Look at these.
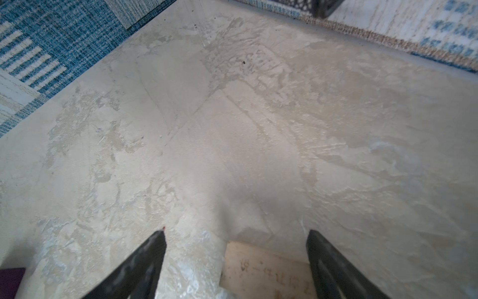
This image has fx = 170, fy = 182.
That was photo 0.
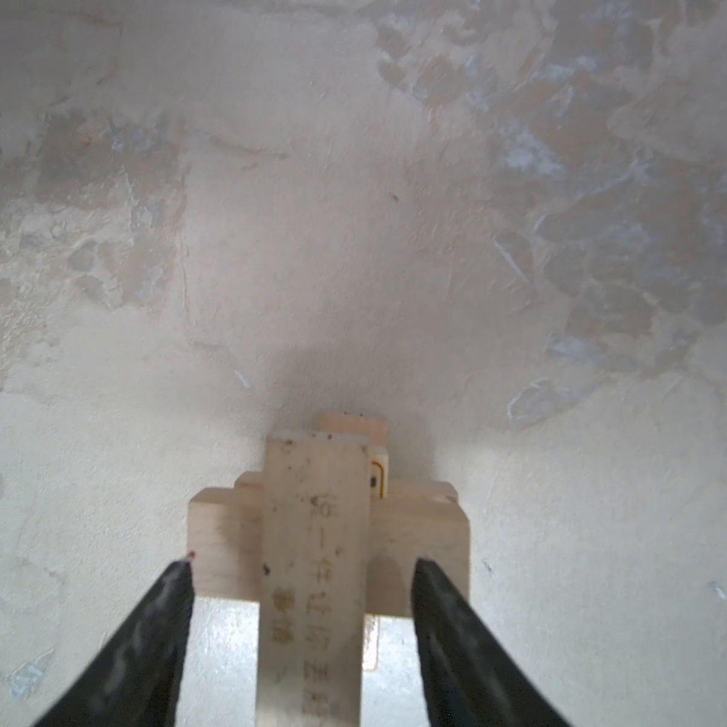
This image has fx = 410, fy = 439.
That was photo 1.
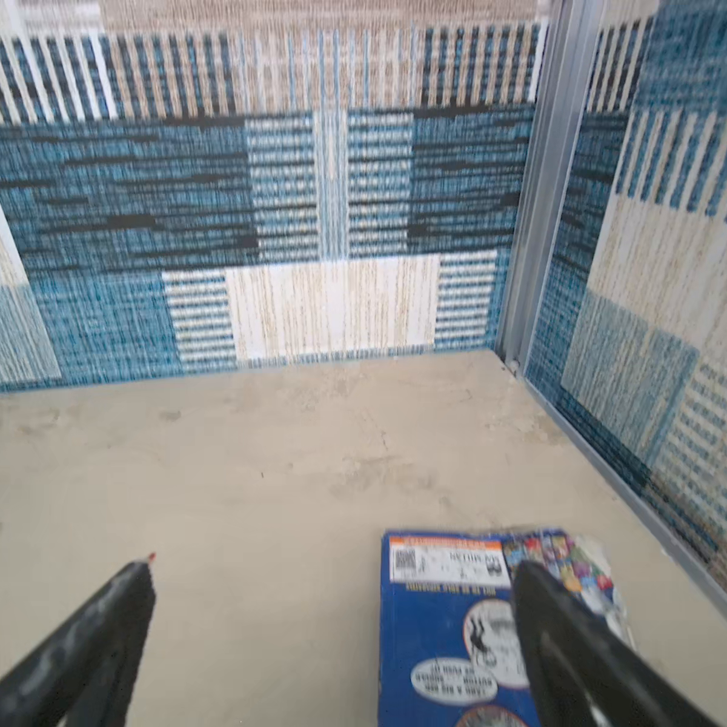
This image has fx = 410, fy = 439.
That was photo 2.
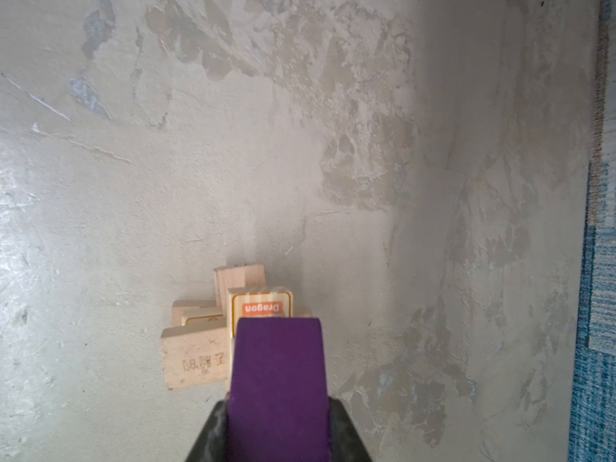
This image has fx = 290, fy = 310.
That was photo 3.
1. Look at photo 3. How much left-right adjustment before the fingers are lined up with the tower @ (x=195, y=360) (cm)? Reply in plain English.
It's 3.6 centimeters left.
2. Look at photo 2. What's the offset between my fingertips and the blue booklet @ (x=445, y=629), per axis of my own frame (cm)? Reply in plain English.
6.0 centimeters right, 12.7 centimeters down and 6.8 centimeters forward, relative to the hand.
